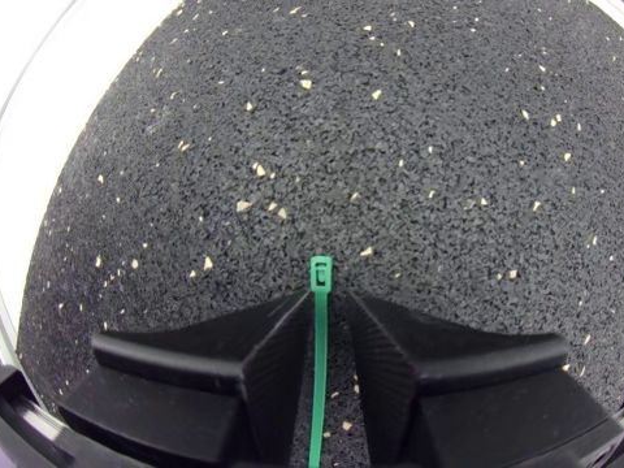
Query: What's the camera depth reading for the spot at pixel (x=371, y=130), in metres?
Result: about 0.127 m
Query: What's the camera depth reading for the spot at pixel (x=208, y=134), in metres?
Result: about 0.143 m
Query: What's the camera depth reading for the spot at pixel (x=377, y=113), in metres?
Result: about 0.128 m
